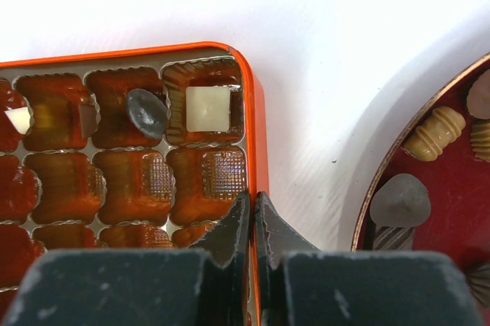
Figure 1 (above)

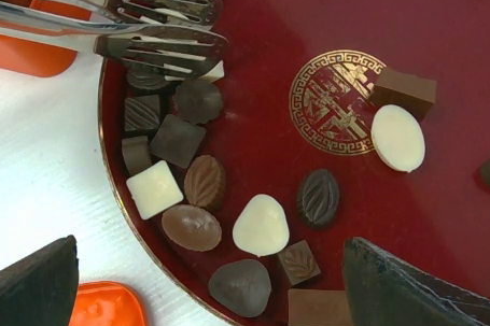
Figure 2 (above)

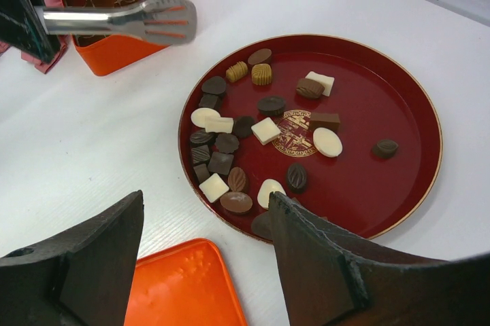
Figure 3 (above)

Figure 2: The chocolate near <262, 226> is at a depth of 26 cm.
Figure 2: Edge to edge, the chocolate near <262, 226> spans 3 cm.
